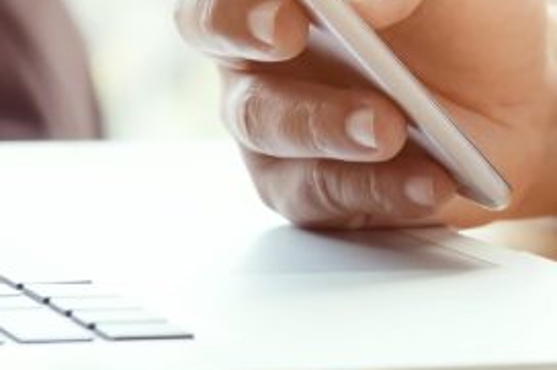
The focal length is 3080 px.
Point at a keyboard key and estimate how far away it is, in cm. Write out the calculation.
Pixel: (142, 332)
Endpoints: (95, 330), (191, 334)
Span in the image = √((191 - 95)² + (334 - 330)²) = 96 px
Real span ≈ 1.7 cm
Distance from the camera = focal length · real span / span in the image = 3080 · 1.7 / 96 = 54.5 cm
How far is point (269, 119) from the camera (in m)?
0.743
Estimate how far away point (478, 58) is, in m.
0.792
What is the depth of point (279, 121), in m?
0.736
